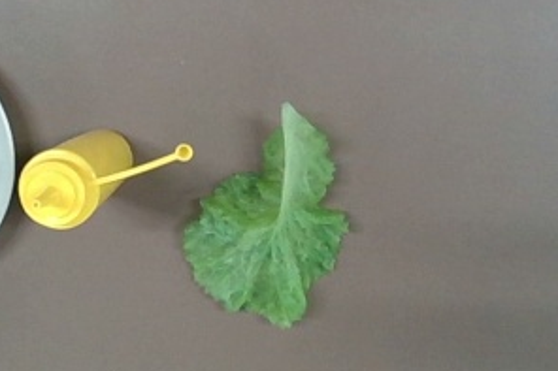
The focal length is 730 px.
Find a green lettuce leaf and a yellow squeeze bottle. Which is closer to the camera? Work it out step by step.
Green lettuce leaf: pixel (262, 240), depth ≈ 54.5 cm
Yellow squeeze bottle: pixel (70, 177), depth ≈ 41.5 cm
Comparison: 41.5 < 54.5
Answer: yellow squeeze bottle
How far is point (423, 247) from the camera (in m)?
0.567
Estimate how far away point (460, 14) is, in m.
0.544
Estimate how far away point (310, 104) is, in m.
0.556
